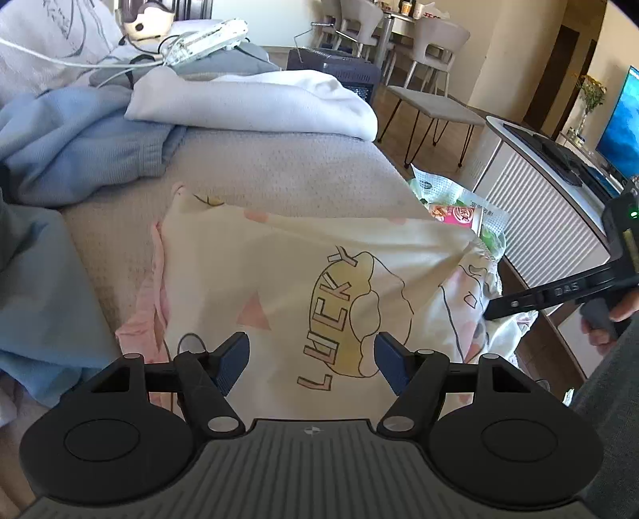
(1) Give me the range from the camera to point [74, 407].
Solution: It's roughly 52 millimetres from the lens.
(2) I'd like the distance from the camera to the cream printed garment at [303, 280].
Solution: About 210 millimetres from the camera.
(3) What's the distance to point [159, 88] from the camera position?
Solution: About 260 millimetres.
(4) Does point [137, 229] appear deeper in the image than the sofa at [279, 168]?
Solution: no
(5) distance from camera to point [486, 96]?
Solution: Approximately 2425 millimetres.
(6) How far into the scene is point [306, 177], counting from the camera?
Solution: Roughly 313 millimetres from the viewpoint.
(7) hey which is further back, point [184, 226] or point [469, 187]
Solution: Farther: point [469, 187]
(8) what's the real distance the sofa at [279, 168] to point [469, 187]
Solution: 608 millimetres
